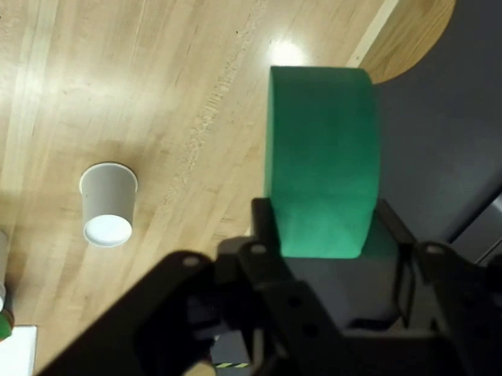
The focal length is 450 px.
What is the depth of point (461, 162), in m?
2.477
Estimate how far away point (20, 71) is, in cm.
51.0
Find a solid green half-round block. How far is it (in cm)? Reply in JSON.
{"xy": [323, 117], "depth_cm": 16.2}
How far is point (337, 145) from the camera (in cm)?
15.8
